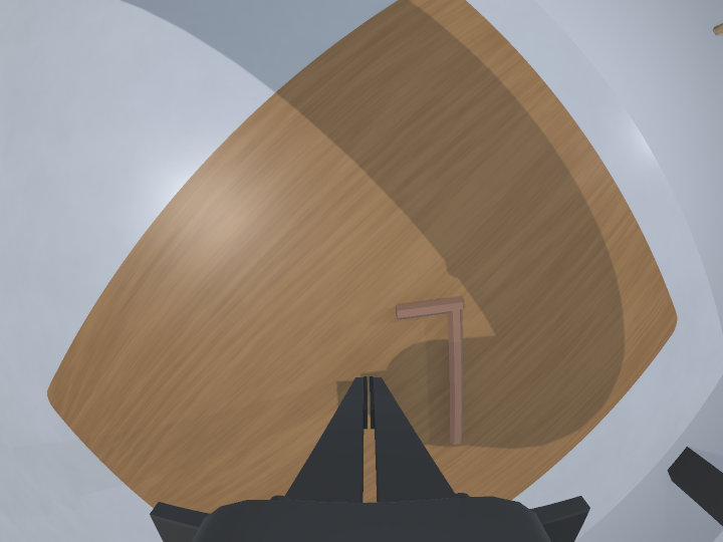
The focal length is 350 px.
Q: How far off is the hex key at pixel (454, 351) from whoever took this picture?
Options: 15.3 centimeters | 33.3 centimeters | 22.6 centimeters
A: 15.3 centimeters
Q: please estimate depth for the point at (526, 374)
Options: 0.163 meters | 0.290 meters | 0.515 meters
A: 0.163 meters
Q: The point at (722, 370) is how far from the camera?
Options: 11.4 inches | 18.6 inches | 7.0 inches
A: 7.0 inches
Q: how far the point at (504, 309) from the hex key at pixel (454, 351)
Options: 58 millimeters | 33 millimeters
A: 33 millimeters
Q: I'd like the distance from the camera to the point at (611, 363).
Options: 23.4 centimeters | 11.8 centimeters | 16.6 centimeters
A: 16.6 centimeters
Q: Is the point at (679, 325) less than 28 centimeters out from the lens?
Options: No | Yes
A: Yes
